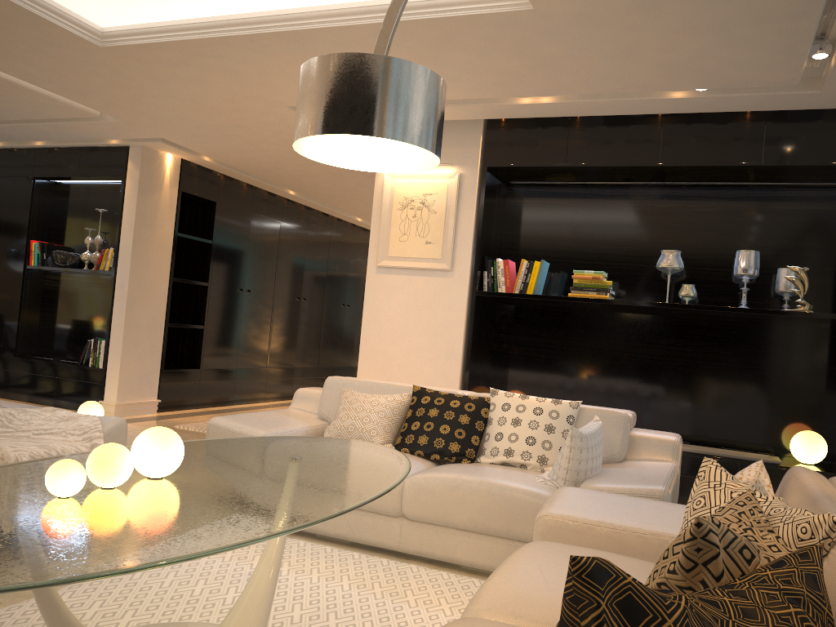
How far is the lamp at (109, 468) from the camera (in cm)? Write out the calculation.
Edges: (85, 466), (134, 466)
Real size ≈ 12.6 cm
Size in the image = 134 − 85 = 49 px
Focal length ≈ 720 px
Distance = focal length × real size / size in the image = 720 × 12.6 / 49 = 185.1 cm
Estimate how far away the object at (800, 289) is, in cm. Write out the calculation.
Edges: (796, 265), (800, 310)
Real size ≈ 28.8 cm
Size in the image = √((800 − 796)² + (310 − 265)²) = 45 px
Distance = focal length × real size / size in the image = 720 × 28.8 / 45 = 460.8 cm
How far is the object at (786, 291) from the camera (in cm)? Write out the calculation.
Edges: (780, 267), (787, 309)
Real size ≈ 28.6 cm
Size in the image = √((787 − 780)² + (309 − 267)²) = 43 px
Distance = focal length × real size / size in the image = 720 × 28.6 / 43 = 478.9 cm
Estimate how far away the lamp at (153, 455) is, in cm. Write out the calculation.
Edges: (130, 452), (184, 452)
Real size ≈ 15.3 cm
Size in the image = 184 − 130 = 54 px
Distance = focal length × real size / size in the image = 720 × 15.3 / 54 = 204.0 cm
